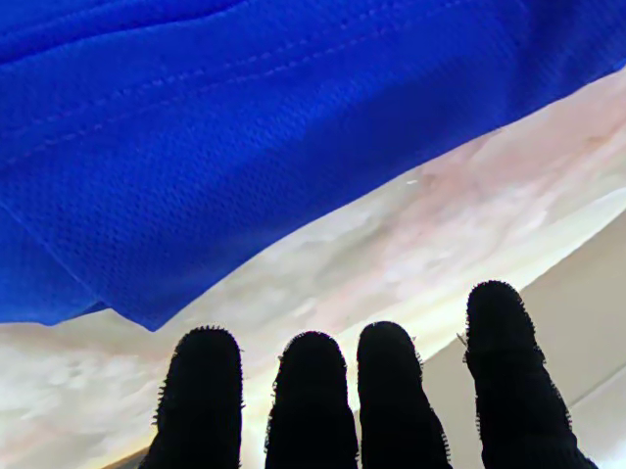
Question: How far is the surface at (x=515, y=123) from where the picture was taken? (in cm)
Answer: 18.7 centimetres

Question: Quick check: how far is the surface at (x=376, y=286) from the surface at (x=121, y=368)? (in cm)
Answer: 11.7 centimetres

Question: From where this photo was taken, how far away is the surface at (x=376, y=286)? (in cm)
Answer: 26.3 centimetres

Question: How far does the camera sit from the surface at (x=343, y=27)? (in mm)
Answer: 127 millimetres

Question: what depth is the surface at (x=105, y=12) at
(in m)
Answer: 0.108 metres

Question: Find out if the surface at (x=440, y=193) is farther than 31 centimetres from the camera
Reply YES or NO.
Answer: NO

